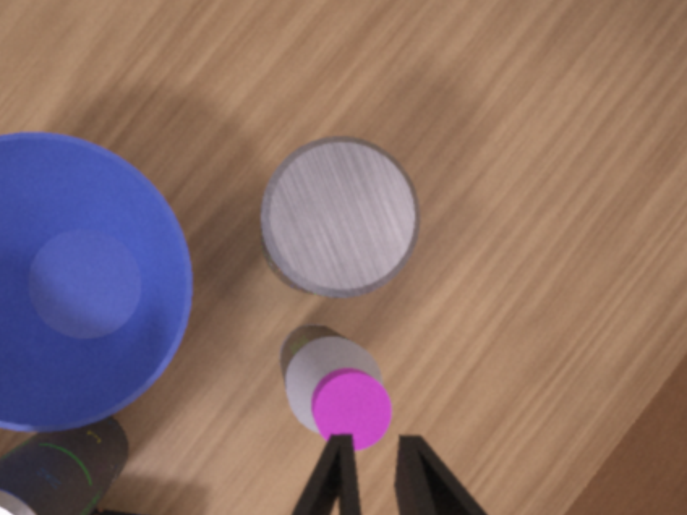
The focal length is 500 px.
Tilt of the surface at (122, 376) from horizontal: 61 degrees
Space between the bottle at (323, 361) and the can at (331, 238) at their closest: 2.0 cm
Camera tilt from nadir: 10 degrees
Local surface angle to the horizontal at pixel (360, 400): 0 degrees
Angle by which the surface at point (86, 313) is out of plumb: 90 degrees
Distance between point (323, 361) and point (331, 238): 5.5 cm
